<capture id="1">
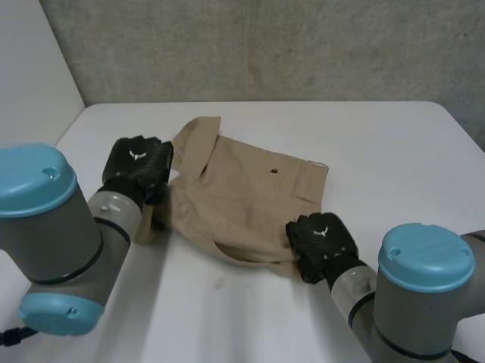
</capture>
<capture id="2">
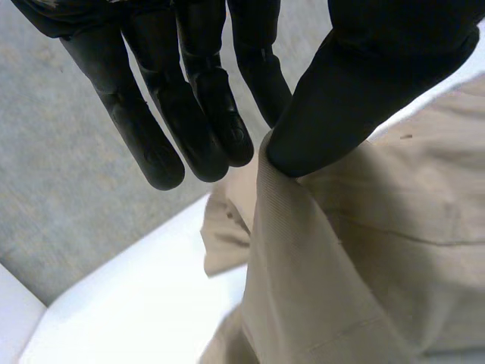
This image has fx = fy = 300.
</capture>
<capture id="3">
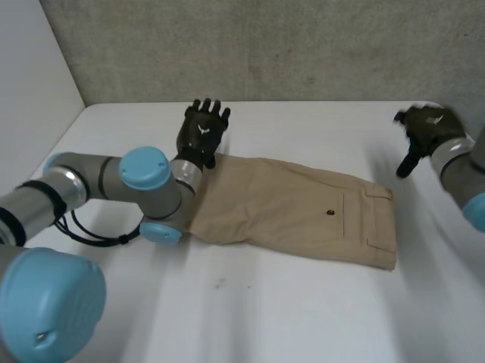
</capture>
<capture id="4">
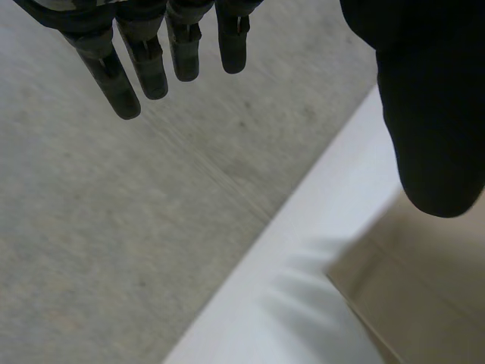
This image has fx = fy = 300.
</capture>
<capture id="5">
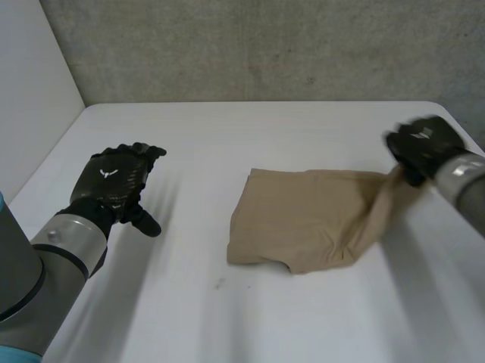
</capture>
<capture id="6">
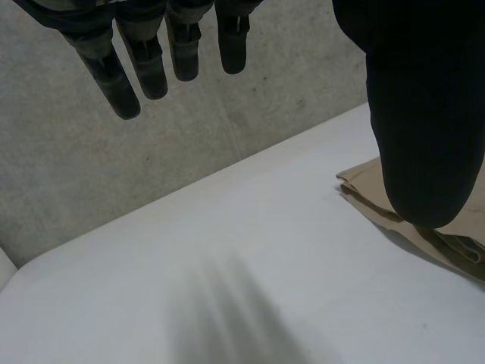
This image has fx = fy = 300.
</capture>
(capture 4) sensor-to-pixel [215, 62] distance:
54 cm.
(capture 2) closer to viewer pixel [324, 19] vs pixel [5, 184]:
Pixel [5, 184].
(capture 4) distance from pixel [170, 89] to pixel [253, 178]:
21 cm.
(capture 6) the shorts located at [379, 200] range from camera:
34 cm.
